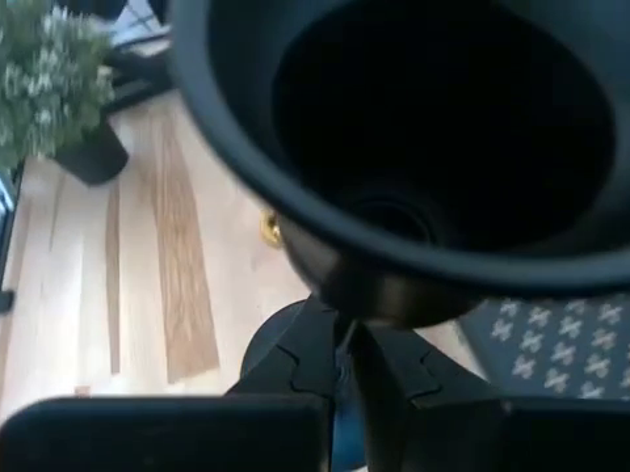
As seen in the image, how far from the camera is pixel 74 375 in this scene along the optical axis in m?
0.37

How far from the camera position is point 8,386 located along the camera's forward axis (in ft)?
1.25

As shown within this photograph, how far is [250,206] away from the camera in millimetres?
434

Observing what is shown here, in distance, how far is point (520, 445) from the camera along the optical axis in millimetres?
36

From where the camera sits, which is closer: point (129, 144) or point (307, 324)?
point (307, 324)

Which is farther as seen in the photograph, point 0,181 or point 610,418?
point 0,181

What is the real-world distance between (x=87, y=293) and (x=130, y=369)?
10.7 cm

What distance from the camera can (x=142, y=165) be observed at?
1.678 feet

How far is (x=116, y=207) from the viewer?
0.48m

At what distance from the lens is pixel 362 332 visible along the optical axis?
0.267 ft

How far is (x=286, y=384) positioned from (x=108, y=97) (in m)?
0.44

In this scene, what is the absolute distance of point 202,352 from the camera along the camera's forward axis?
35.6 centimetres

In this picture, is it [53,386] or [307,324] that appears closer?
[307,324]

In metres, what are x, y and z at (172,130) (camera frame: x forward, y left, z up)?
(0.535, 0.181, 0.134)

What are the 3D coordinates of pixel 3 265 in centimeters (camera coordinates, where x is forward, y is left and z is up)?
(47.3, 35.8, -3.4)

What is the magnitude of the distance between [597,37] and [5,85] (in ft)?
1.43

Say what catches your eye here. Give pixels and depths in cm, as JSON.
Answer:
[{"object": "wide cup", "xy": [432, 131], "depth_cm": 9.5}]

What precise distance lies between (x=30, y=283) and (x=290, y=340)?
1.572 feet
